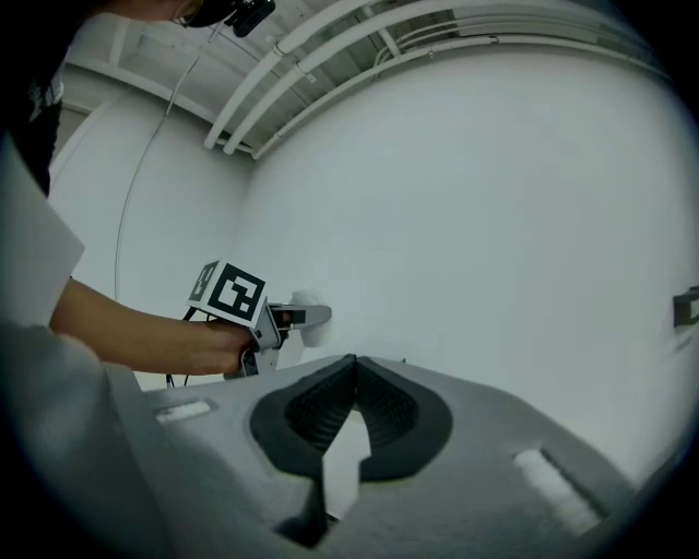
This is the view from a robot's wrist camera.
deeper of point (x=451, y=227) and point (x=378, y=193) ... point (x=378, y=193)
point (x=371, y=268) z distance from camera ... 0.498 metres
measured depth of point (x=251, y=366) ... 0.185 metres
